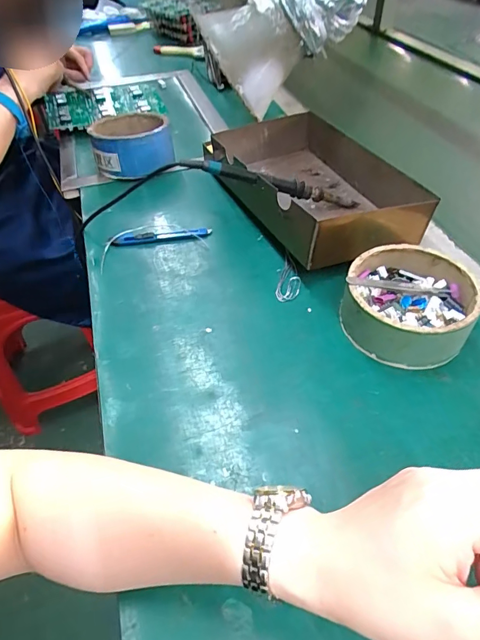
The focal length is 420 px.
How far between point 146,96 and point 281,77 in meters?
0.38

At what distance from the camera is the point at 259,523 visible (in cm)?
21.9

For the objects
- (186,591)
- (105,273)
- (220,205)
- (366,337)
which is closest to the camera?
(186,591)

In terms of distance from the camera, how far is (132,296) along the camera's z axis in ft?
1.55

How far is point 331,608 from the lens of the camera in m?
0.19

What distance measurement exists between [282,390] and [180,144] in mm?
557

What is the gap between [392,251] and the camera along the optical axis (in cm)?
43.2

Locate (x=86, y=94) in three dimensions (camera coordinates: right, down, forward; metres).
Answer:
(-0.357, -0.525, 0.972)

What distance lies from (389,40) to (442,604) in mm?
1377

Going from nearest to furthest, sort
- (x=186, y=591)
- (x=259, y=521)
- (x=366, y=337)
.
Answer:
1. (x=259, y=521)
2. (x=186, y=591)
3. (x=366, y=337)

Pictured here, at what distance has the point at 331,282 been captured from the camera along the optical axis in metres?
0.47

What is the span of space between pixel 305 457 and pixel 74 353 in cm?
125.8

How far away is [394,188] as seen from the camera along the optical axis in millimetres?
510

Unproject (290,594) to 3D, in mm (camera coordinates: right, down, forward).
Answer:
(24, 133, 203)

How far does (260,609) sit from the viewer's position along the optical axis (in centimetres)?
26.8

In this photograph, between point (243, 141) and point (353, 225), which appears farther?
point (243, 141)

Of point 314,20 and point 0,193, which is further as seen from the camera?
point 0,193

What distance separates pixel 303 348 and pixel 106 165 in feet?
1.49

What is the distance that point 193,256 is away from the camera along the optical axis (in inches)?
20.38

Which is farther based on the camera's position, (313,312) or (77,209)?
(77,209)

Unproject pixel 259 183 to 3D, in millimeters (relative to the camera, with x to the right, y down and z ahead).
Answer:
(24, -162, 496)

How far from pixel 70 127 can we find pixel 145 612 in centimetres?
83.1

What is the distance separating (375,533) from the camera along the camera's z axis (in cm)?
19.0
